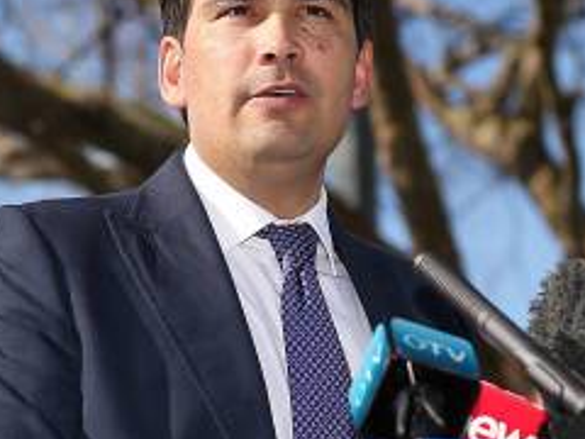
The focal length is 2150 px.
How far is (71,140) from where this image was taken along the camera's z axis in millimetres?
9923

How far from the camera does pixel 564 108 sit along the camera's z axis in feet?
36.7

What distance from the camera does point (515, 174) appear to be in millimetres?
11366

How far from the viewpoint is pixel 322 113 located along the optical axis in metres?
3.25

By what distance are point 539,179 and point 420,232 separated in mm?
1500

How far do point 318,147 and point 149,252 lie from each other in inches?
12.7

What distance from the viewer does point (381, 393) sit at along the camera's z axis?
235 cm

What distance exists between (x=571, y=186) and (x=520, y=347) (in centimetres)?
867

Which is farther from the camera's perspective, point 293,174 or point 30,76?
point 30,76

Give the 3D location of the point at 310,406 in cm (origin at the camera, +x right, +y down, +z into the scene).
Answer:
(3, 26, 300)

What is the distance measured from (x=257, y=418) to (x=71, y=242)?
0.40 metres

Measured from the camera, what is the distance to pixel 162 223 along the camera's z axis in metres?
3.19

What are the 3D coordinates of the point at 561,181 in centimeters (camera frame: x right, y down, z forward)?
(140, -20, 1113)

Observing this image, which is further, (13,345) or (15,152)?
(15,152)

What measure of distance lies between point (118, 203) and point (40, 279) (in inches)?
10.7

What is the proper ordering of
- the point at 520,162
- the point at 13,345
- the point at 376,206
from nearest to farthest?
the point at 13,345 < the point at 376,206 < the point at 520,162

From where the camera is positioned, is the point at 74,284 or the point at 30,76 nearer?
the point at 74,284

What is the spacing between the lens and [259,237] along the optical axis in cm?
330

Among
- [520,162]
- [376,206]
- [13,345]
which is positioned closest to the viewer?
[13,345]

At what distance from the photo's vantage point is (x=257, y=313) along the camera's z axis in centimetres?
317

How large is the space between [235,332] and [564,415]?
0.74 metres

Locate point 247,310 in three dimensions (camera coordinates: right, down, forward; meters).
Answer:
(-0.07, 0.13, 3.17)

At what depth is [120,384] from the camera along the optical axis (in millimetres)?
2878
